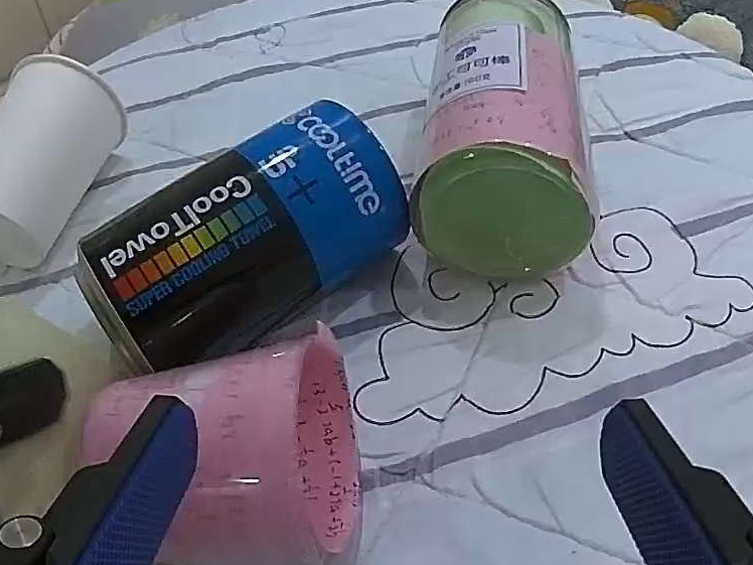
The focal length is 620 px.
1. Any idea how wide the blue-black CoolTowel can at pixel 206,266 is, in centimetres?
~5.9 centimetres
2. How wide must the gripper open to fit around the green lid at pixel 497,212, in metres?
~0.060 metres
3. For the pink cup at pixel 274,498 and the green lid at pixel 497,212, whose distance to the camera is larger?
The green lid
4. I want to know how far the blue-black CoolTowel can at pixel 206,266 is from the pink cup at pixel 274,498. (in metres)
~0.081 metres
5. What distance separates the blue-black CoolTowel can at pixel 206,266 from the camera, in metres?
~0.184 metres
